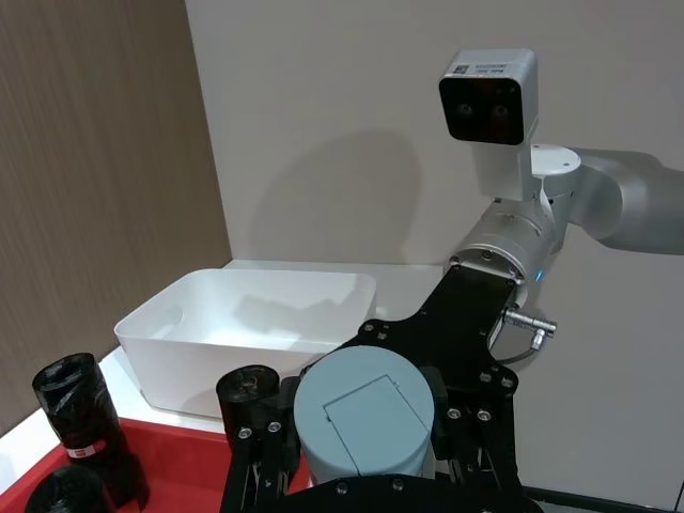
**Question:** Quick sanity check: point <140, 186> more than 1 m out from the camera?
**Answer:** no

